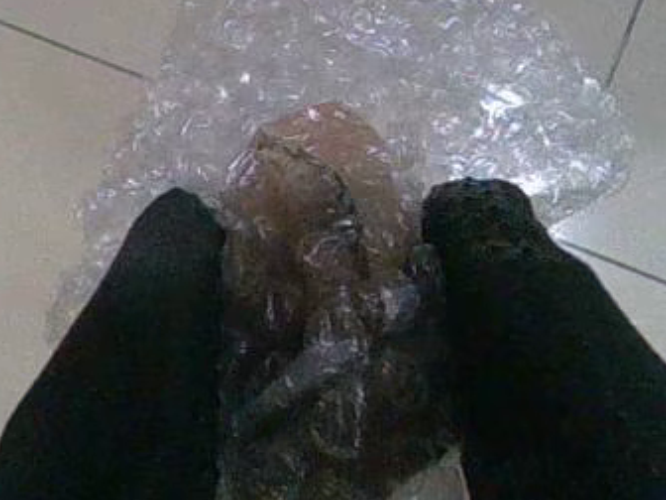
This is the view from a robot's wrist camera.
what depth is pixel (133, 272) at
A rough figure will do. Write numbers in words. Answer: seven centimetres
How far do you reckon pixel (308, 383) is from pixel (361, 233)? A rough figure will do. Write numbers in words. Answer: two centimetres
Give me the direct distance from pixel (607, 161) to pixel (187, 278). A rough figure will do. Write numbers in words. Answer: seven centimetres
What's the straight distance from pixel (133, 272) over to pixel (601, 443)? A rough figure will do. Write numbers in words. Answer: four centimetres
Camera distance of pixel (308, 383)? A rough figure will do. Write numbers in words. Answer: nine centimetres
Is pixel (607, 161) less than 9 centimetres from the camera? (yes/no) Answer: no
